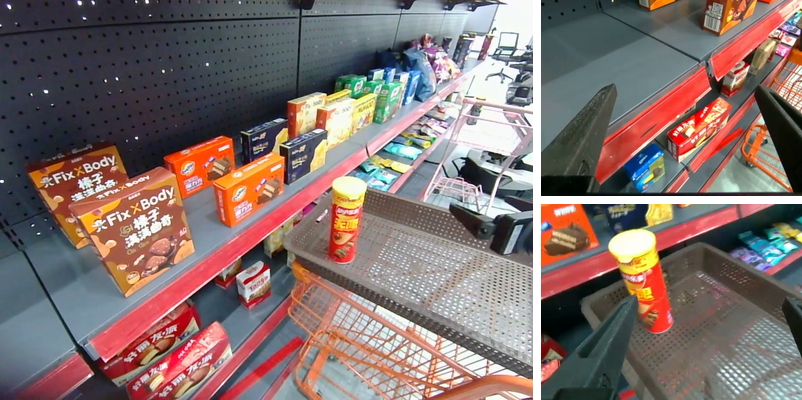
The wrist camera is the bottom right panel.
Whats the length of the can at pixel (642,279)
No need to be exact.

A ruler laid along the can at pixel (642,279) would read about 9 inches.

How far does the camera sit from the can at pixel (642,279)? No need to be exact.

The can at pixel (642,279) is at a depth of 13 inches.

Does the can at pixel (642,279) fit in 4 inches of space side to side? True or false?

true

